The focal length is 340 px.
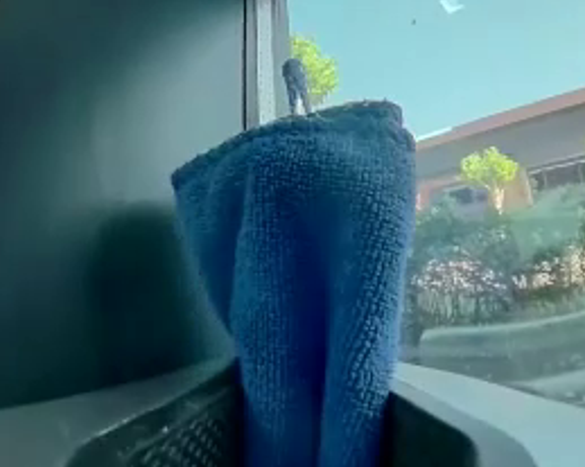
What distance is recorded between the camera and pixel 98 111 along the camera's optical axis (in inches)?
4.39

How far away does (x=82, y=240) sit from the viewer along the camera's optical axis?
0.348 ft

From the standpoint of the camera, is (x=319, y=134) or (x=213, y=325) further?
(x=213, y=325)

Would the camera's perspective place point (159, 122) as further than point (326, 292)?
Yes

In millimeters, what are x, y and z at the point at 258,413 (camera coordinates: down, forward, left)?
(46, 82, 9)

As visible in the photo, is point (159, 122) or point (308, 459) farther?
point (159, 122)

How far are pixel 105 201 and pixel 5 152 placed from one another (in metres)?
0.04

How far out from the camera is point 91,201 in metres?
0.11

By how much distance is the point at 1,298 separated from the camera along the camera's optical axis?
8.6 cm

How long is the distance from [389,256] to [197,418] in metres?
0.06

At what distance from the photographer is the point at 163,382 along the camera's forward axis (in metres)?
0.09

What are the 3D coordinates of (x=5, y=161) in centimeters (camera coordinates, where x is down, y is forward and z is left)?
(-2.1, 8.9, 9.2)

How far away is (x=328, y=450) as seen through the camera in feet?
0.25

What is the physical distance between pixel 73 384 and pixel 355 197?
0.11 m

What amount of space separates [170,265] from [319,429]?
8.0cm

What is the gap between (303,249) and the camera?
0.08 m

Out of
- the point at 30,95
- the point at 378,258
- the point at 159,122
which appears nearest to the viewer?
the point at 378,258

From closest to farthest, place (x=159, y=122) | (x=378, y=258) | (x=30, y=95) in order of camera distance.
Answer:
(x=378, y=258) → (x=30, y=95) → (x=159, y=122)

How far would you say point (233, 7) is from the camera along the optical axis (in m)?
0.16

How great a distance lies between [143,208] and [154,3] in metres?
0.10

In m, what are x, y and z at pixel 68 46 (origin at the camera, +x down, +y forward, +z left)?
(-0.068, 0.103, 0.084)

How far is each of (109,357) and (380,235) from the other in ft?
0.32

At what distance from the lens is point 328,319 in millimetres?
77
